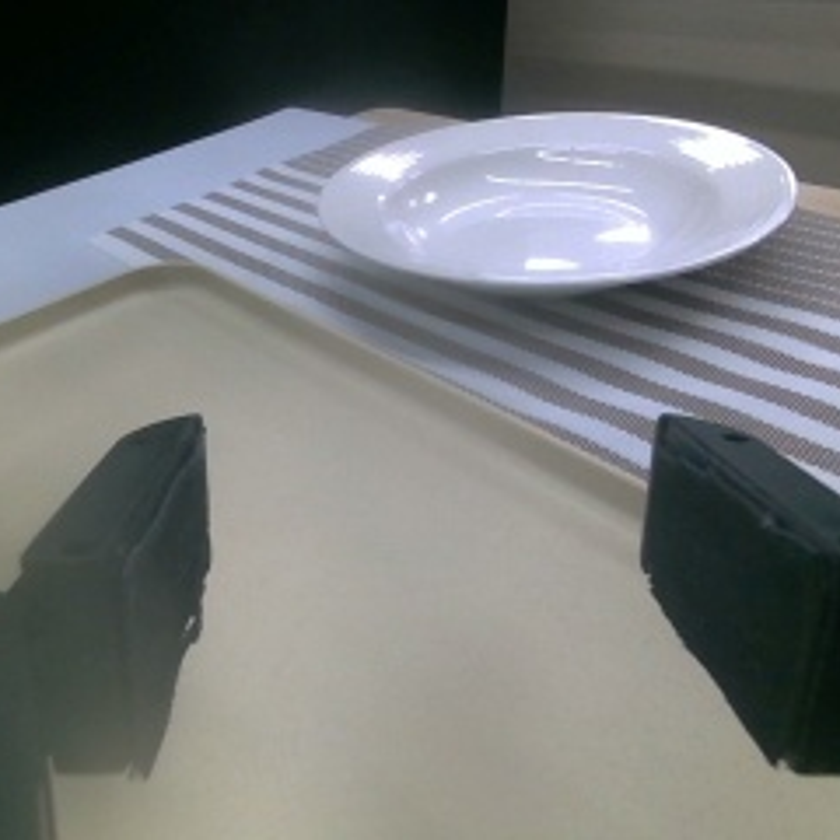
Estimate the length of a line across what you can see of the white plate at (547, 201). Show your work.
True span ~ 20.2 cm
Opposite edges: (320, 203), (792, 203)
Span in pixels = 792 - 320 = 472 px
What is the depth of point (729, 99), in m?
1.336
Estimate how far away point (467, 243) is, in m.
0.367
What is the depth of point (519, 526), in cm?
22.0
